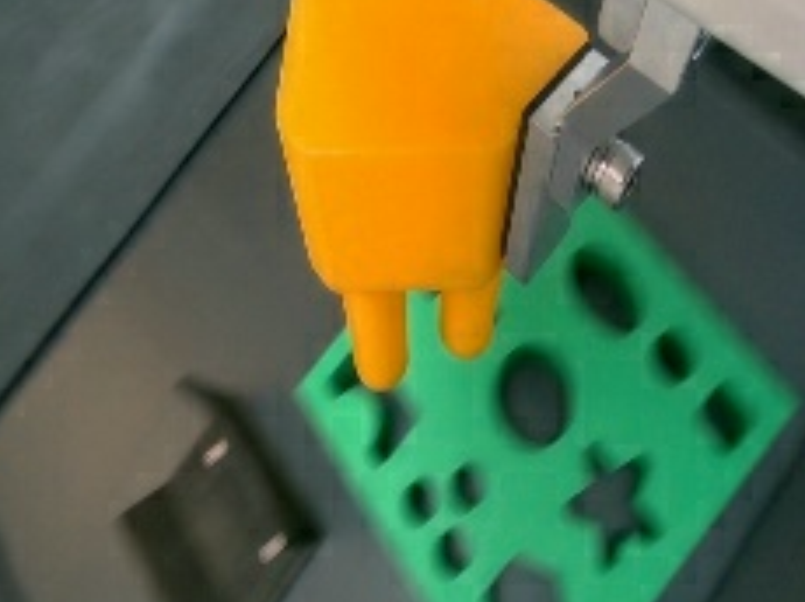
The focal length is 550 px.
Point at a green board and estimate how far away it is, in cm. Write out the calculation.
Position in the image: (537, 495)
Endpoints: (394, 555), (747, 347)
Size in the image = sqrt((747 - 394)^2 + (555 - 347)^2) = 410 px
Actual size ≈ 24.6 cm
Distance from the camera = focal length * actual size / size in the image = 550 * 24.6 / 410 = 33.0 cm
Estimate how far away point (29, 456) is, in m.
0.49
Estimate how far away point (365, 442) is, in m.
0.38
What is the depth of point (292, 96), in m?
0.12
